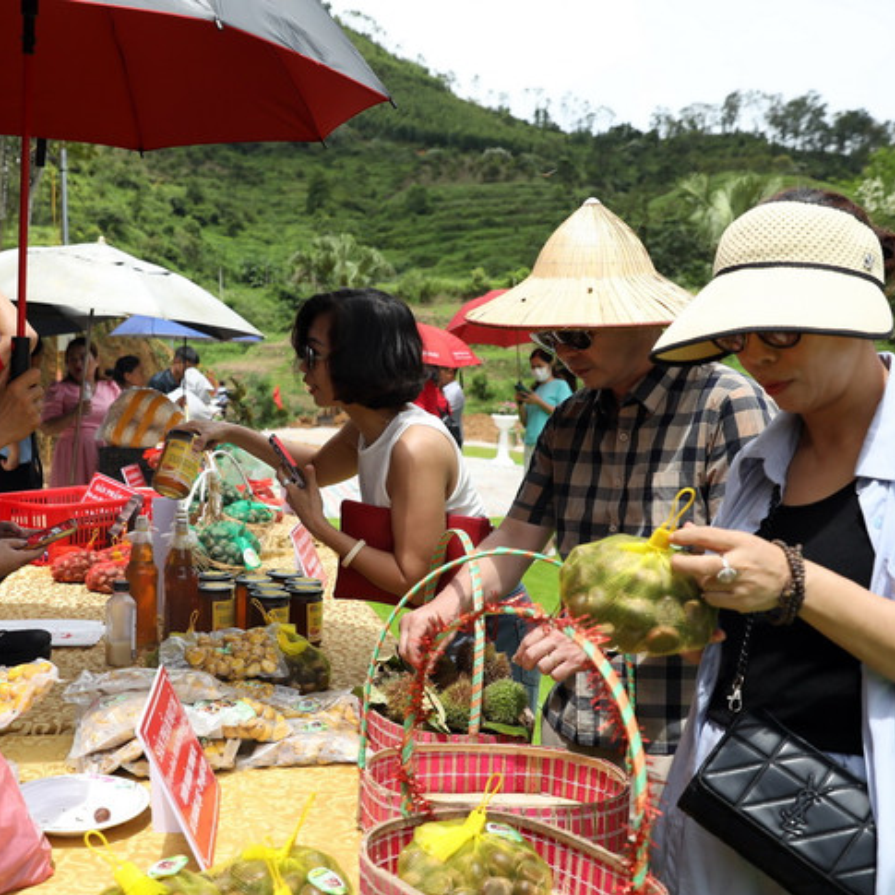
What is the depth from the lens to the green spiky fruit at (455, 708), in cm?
193.5
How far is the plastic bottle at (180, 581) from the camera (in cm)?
274.2
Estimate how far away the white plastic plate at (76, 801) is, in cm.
180.5
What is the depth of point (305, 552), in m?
3.10
